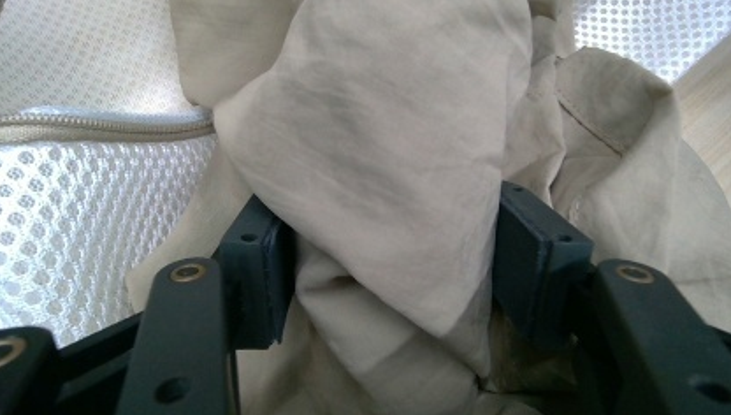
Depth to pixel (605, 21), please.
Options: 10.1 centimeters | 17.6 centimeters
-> 17.6 centimeters
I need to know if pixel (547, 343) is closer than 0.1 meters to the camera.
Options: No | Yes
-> Yes
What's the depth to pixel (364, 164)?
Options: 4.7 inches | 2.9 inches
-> 2.9 inches
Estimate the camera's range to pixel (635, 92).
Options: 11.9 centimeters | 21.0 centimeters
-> 11.9 centimeters
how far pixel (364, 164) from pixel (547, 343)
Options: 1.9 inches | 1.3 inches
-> 1.9 inches
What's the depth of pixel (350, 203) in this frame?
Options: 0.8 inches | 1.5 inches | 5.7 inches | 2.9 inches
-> 2.9 inches
